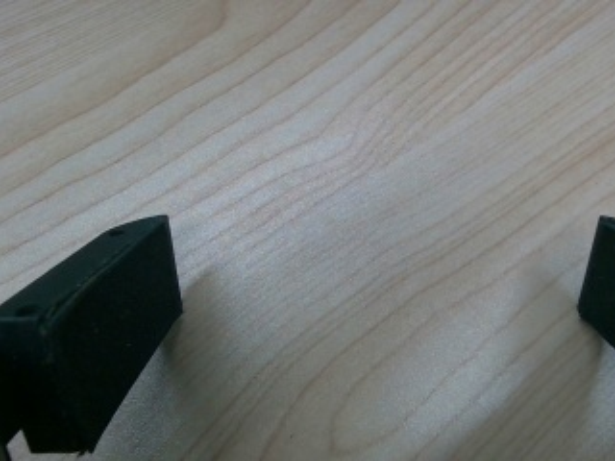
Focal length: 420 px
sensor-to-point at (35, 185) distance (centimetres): 11.7
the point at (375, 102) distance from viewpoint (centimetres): 12.0
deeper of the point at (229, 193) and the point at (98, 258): point at (229, 193)
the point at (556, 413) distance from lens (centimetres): 8.4
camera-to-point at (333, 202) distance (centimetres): 10.8
